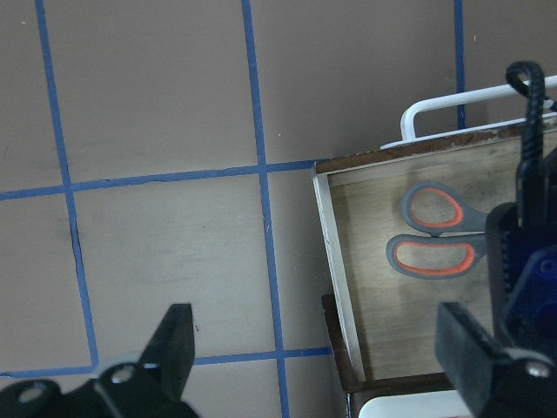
Prompt: Does the scissors appear on the right-hand side relative to the gripper? Answer yes or no.
Response: Yes.

Prompt: In the direction the fingers point, how far is the scissors ahead of the jaws? Give it in inches.
Response: Roughly 8.6 inches.

